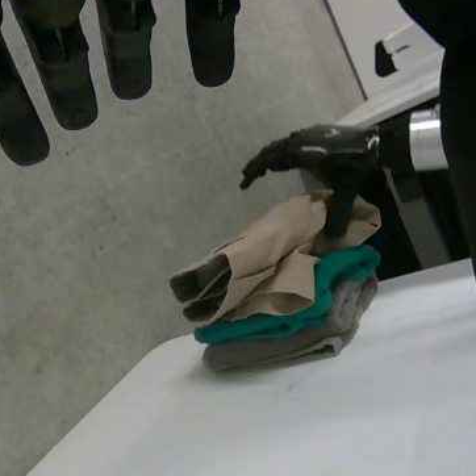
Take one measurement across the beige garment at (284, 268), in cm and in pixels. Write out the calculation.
Real size ~ 10.8 cm
Edges: (253, 222), (309, 305)
Apparent size = sqrt((309 - 253)**2 + (305 - 222)**2) = 100 px
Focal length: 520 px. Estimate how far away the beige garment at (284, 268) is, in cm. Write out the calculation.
Depth = focal length * real size / apparent size = 520 * 10.8 / 100 = 56.2 cm
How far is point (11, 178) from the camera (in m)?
0.820
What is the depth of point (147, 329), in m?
0.973
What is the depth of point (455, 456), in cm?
37.0
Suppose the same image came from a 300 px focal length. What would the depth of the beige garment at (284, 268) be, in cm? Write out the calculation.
Depth = focal length * real size / apparent size = 300 * 10.8 / 100 = 32.4 cm
